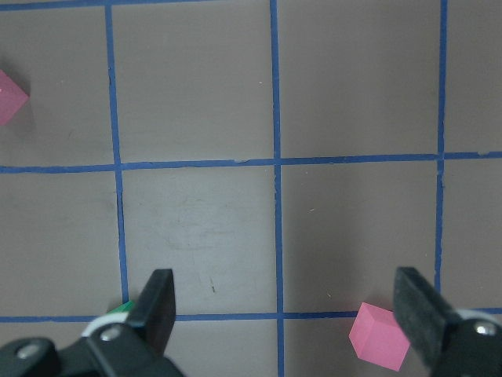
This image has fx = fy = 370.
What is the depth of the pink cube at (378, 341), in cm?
54.8
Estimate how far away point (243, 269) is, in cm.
55.7
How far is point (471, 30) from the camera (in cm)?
51.7
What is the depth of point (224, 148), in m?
0.540
